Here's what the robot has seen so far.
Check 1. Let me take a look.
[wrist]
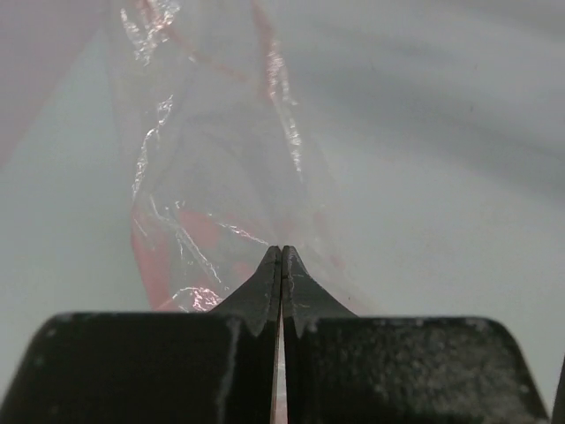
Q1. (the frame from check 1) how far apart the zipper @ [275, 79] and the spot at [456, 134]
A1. 243 mm

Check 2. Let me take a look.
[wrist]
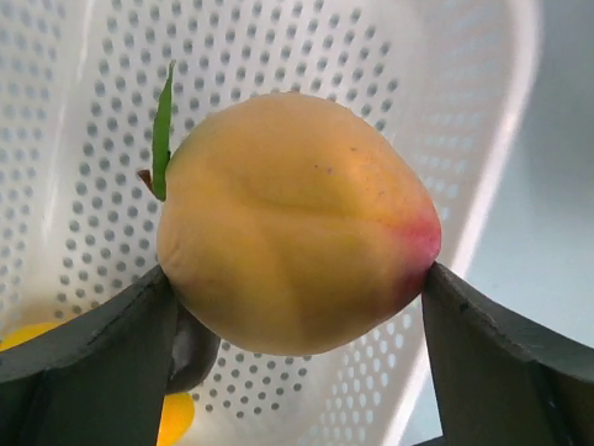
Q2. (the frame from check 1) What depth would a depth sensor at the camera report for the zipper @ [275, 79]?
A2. 464 mm

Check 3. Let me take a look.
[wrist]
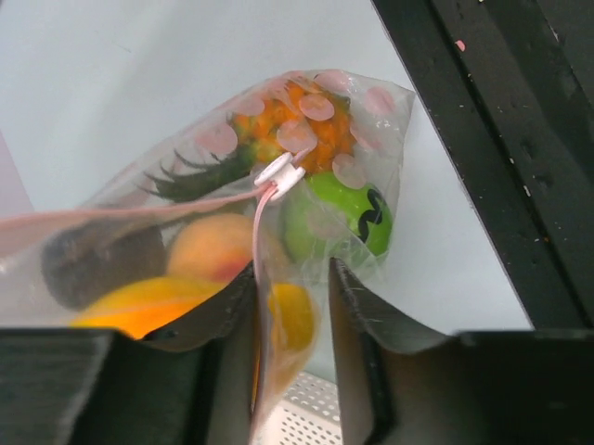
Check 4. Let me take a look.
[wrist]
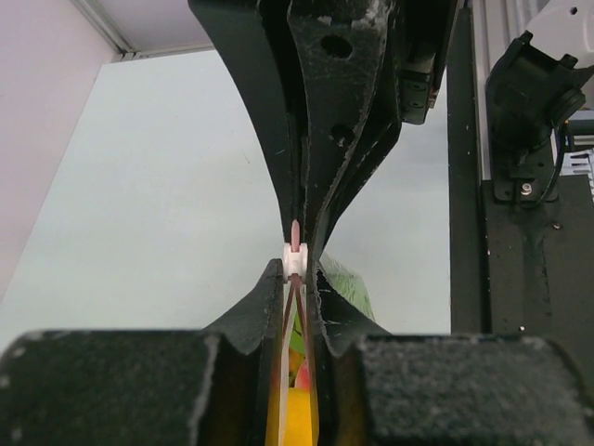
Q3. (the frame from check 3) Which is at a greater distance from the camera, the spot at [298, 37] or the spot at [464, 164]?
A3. the spot at [298, 37]

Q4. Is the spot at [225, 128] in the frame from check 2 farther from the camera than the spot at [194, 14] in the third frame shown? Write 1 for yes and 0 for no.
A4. 0

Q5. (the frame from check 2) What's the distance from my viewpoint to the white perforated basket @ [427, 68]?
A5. 262 mm

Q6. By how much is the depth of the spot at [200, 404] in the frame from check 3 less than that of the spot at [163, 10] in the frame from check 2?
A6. 202 mm

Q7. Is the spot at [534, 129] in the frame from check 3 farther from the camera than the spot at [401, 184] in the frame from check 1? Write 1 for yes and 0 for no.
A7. 0

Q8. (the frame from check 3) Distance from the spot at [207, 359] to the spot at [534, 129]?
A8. 301 mm

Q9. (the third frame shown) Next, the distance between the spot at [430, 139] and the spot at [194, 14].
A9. 310 mm

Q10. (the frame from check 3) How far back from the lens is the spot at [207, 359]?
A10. 67 mm

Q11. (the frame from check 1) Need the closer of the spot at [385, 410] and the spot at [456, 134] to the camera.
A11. the spot at [385, 410]

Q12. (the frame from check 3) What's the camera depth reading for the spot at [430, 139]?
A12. 317 mm

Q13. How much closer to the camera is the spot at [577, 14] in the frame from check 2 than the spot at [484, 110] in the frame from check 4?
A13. 229 mm

